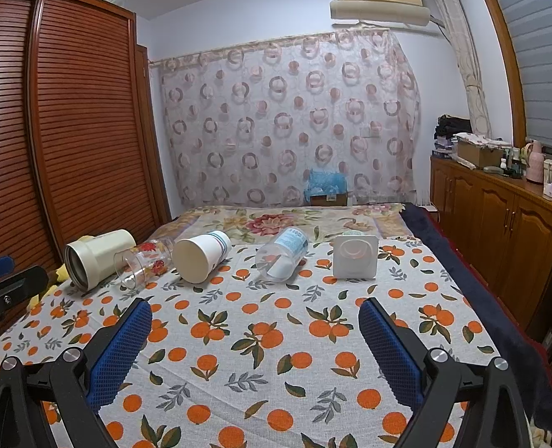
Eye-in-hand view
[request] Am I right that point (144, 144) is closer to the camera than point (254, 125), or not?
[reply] yes
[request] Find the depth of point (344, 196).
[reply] approximately 6.6 ft
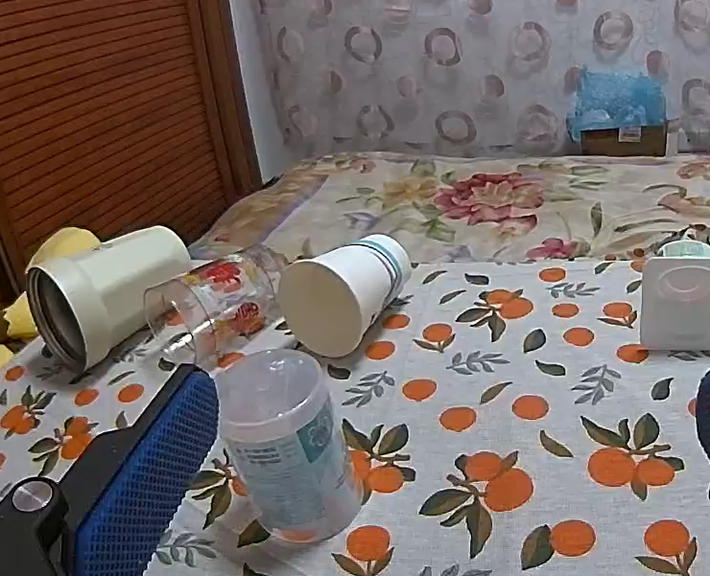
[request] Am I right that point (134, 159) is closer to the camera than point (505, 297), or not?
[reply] no
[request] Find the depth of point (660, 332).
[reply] approximately 1.1 ft
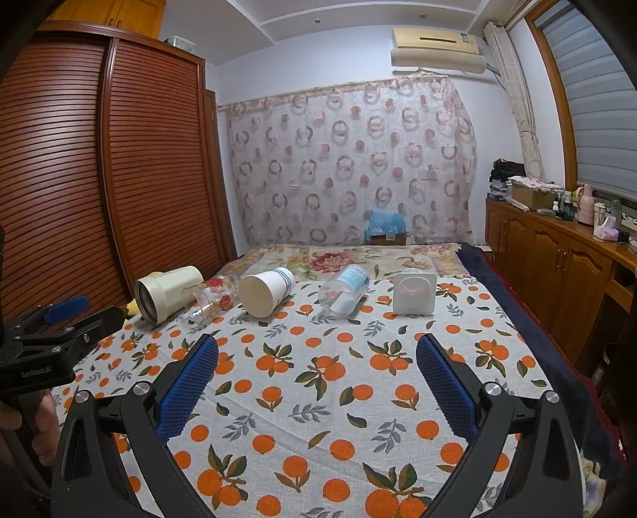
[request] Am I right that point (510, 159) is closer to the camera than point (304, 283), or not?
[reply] no
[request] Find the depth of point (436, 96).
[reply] approximately 5.2 ft
